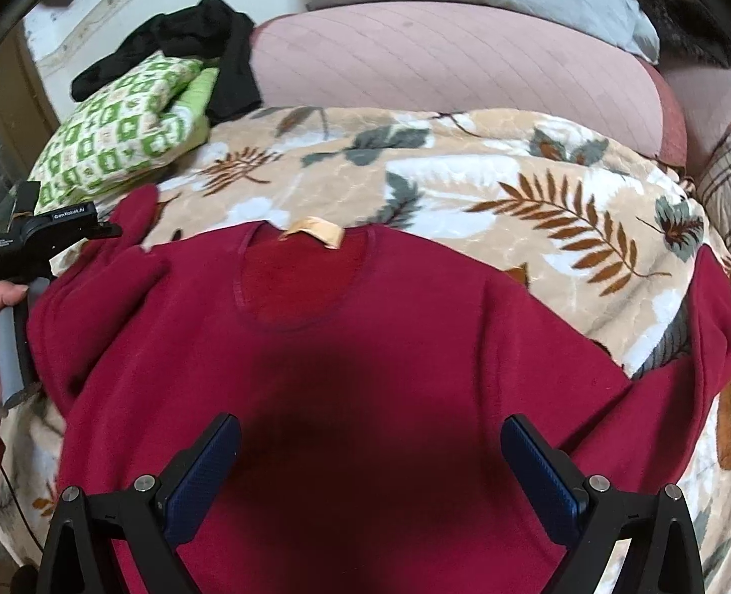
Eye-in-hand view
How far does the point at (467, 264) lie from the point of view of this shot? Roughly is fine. 21 cm
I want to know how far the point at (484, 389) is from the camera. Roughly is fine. 15 cm
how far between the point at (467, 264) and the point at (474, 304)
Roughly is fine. 3 cm
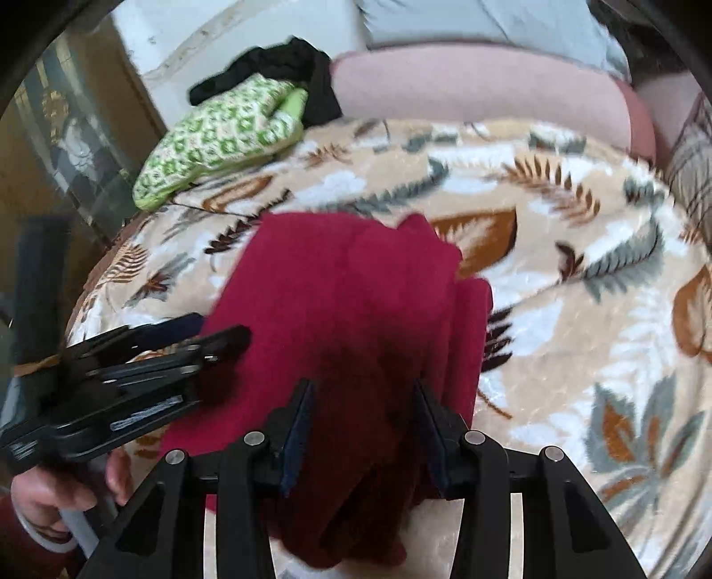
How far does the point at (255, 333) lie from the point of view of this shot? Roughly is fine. 17 cm
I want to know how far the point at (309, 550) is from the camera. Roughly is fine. 9 cm
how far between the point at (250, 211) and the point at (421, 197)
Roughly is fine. 25 cm
